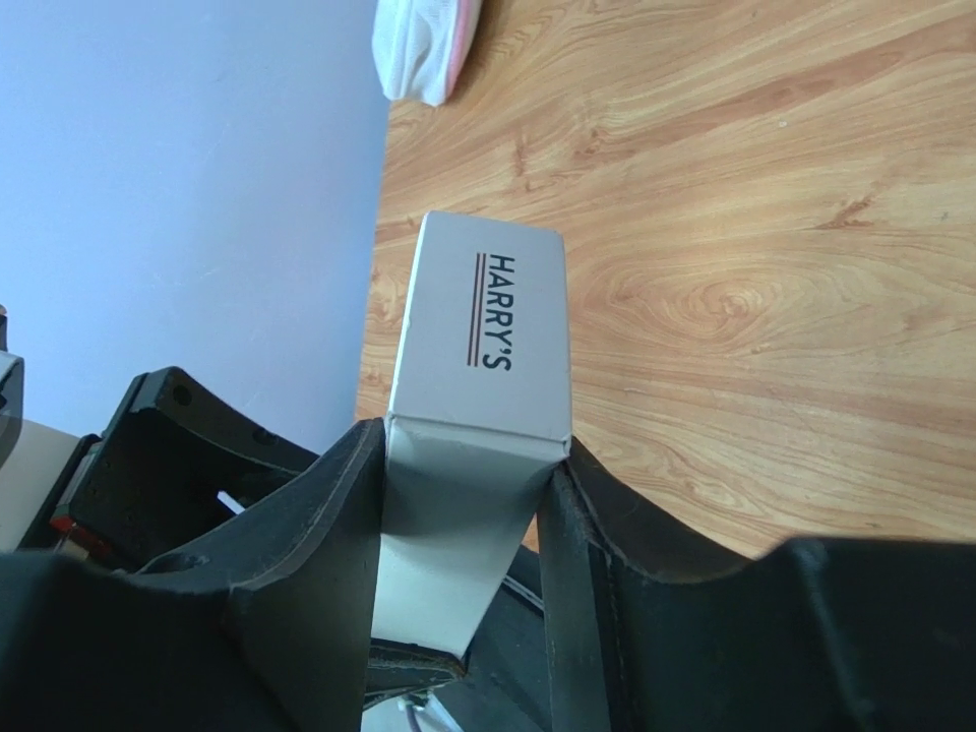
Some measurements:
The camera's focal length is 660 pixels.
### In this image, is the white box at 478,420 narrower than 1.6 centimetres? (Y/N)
N.

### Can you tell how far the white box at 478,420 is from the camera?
That's 11.4 centimetres.

